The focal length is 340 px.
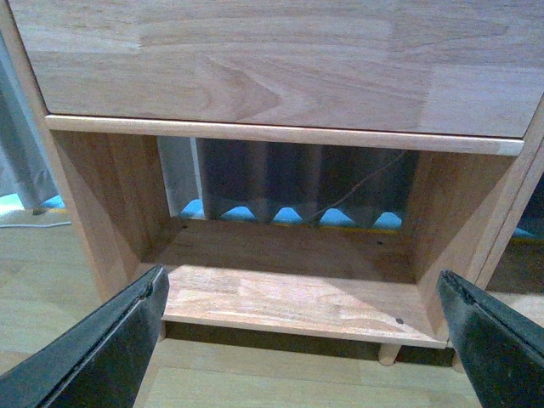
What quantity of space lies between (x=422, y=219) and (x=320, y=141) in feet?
1.109

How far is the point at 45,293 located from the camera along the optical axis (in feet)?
2.726

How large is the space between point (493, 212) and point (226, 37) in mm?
364

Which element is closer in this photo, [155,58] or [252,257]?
[155,58]

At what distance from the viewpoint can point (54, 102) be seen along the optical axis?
1.275 feet

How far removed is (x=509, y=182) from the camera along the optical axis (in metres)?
0.382

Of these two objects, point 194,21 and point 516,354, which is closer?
point 516,354

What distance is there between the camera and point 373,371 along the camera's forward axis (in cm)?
66.9

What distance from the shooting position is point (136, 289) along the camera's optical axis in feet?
0.283

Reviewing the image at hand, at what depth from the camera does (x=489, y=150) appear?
0.362m

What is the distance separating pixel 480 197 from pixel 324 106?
234 mm

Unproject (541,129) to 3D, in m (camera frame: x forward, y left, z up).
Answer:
(0.347, -0.278, 0.082)

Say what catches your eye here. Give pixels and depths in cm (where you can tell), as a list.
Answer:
- legs [389, 352]: 64.5 cm
- thin wire [358, 185]

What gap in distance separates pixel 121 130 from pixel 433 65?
0.344m

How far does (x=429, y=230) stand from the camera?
58.4cm

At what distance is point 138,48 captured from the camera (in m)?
0.347

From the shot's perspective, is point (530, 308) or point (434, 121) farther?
point (530, 308)

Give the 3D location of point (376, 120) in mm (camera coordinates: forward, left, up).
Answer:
(359, -112, 94)
